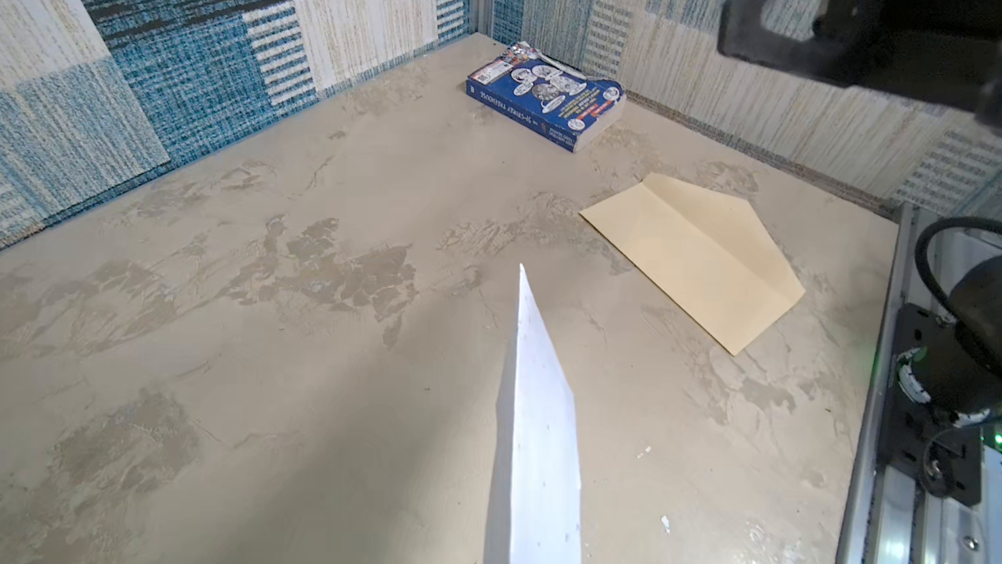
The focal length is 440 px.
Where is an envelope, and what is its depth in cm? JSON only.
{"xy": [689, 233], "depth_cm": 51.2}
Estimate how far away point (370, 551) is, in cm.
29.0
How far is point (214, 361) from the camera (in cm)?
36.1
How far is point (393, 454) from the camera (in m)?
0.329
